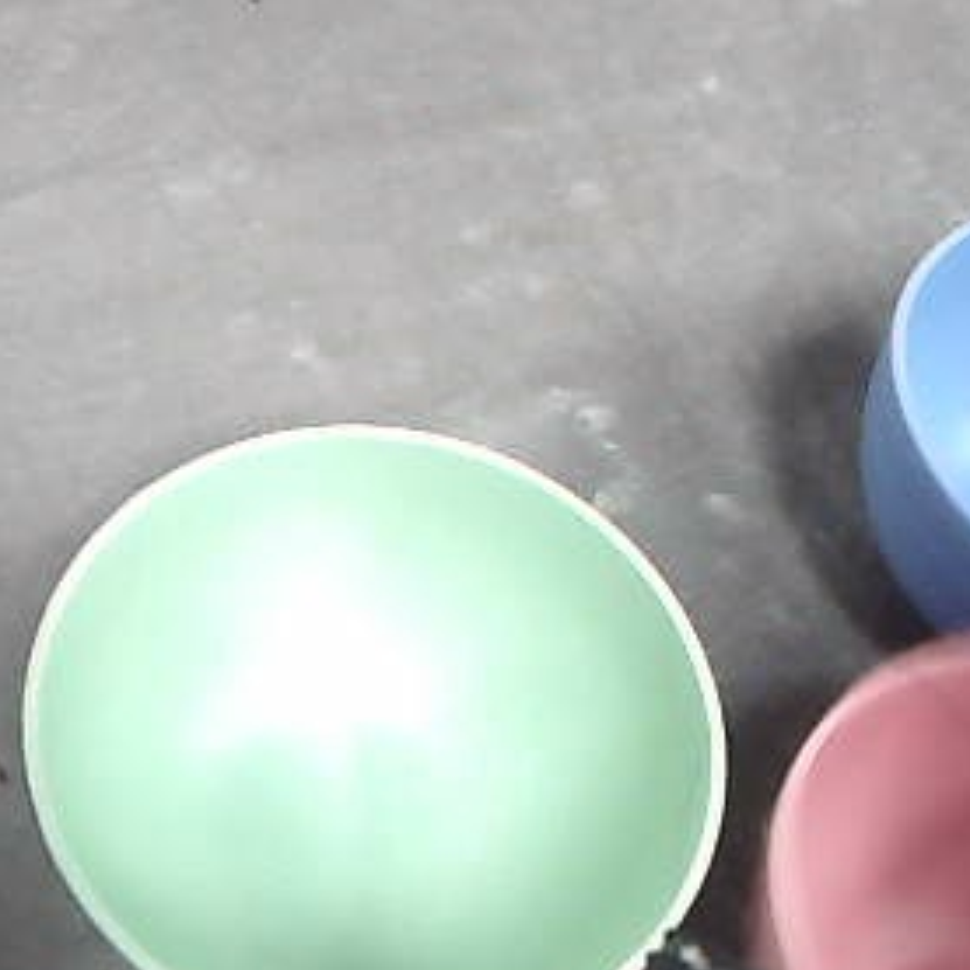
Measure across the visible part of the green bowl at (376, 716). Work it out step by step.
Physical span ≈ 14.7 cm
Edges: (26, 747), (723, 747)
Apparent span = 723 - 26 = 697 px
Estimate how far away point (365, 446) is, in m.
0.38
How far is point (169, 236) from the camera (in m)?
0.50
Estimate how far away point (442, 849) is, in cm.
40.2
